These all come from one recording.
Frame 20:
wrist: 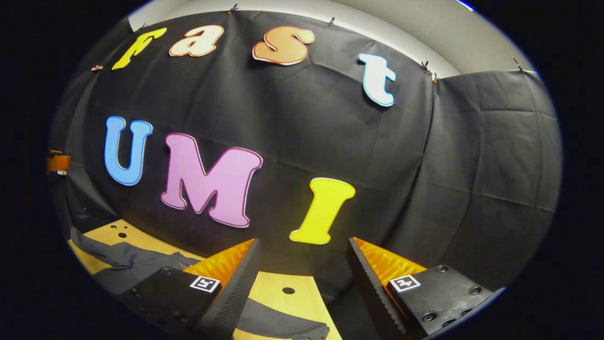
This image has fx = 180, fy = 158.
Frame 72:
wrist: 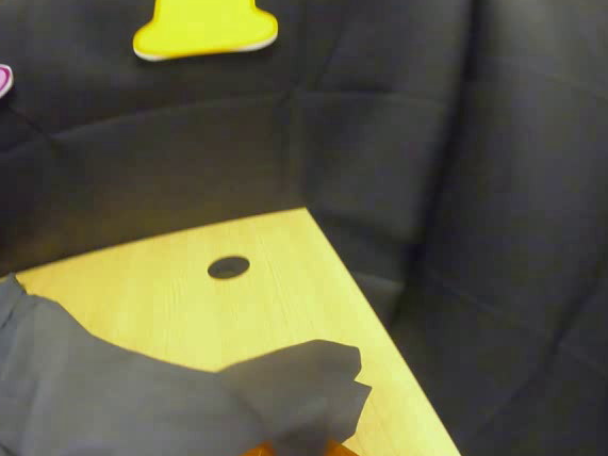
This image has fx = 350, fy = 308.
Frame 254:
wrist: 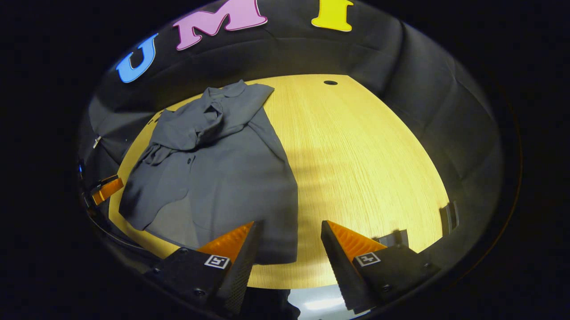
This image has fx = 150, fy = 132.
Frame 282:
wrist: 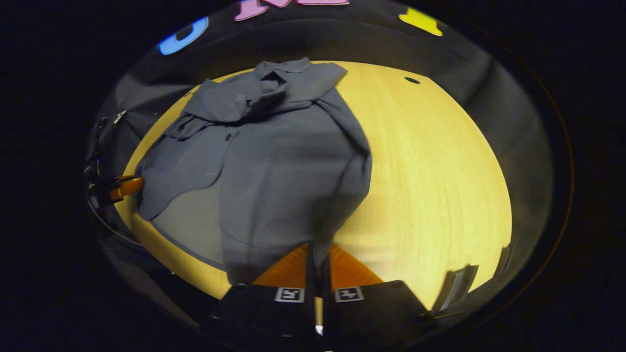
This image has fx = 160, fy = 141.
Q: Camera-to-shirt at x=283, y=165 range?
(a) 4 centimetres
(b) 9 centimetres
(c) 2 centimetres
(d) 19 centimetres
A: d
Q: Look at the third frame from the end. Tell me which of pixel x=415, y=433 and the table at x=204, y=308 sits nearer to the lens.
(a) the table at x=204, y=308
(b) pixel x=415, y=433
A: b
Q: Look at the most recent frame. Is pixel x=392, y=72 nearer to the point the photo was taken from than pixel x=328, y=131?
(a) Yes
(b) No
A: b
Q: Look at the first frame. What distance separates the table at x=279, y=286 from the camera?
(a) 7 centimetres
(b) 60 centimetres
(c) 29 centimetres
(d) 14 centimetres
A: b
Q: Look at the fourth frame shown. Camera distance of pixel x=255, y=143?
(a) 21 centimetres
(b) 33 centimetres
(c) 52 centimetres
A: a
